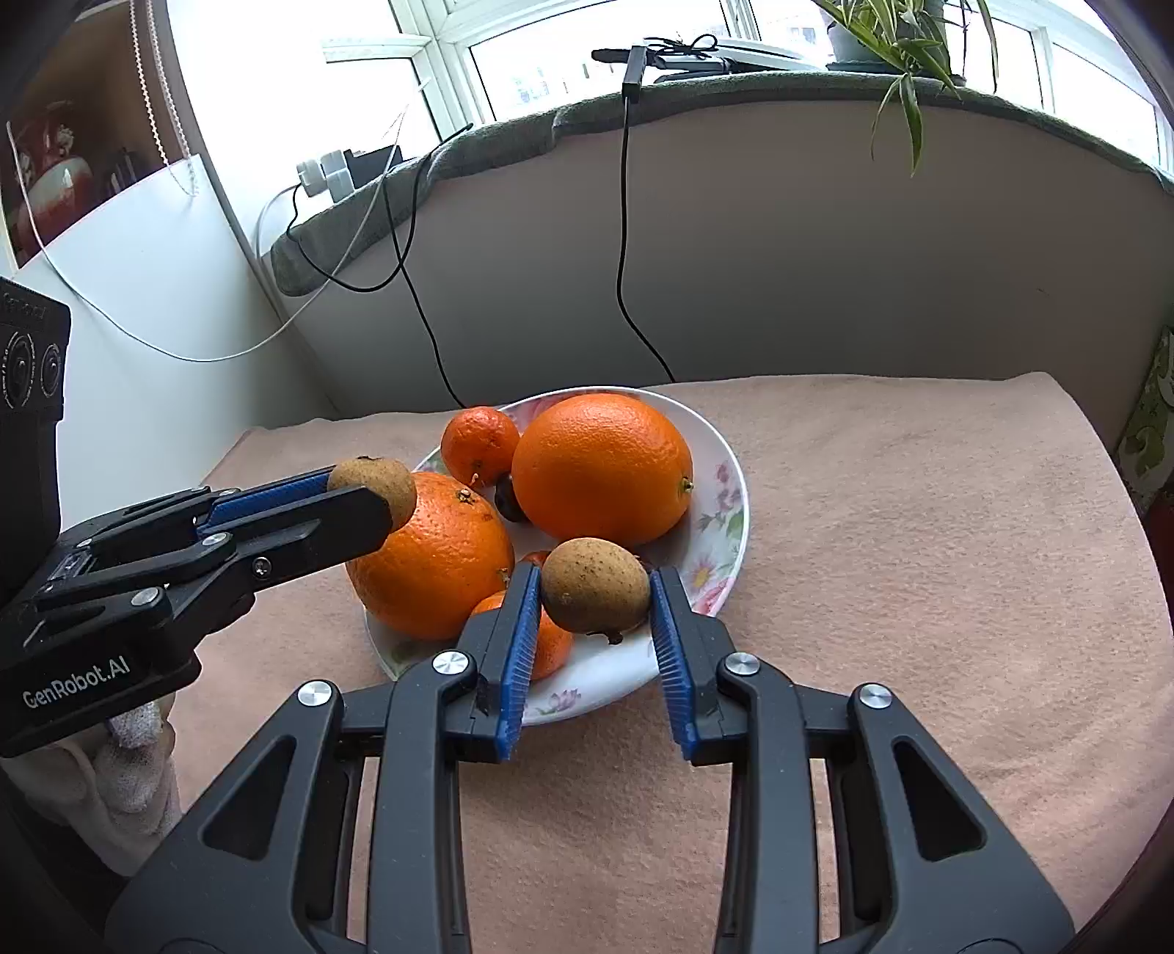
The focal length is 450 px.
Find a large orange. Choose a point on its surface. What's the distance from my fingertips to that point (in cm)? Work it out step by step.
Where the fingertips would meet: pixel (593, 588), depth: about 12.9 cm
Large orange: pixel (601, 465), depth: about 16.1 cm
Forward = object depth - fingertip depth = 16.1 - 12.9 = 3.2 cm
Right of the fingertips: about 0.3 cm
Down from the fingertips: about -3.6 cm
Total distance = sqrt(forward^2 + right^2 + down^2) = sqrt(3.2^2 + 0.3^2 + (-3.6)^2) = 4.8 cm
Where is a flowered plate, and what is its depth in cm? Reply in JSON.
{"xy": [706, 544], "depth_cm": 16.7}
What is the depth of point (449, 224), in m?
0.37
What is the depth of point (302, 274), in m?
0.44
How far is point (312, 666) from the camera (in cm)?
19.7
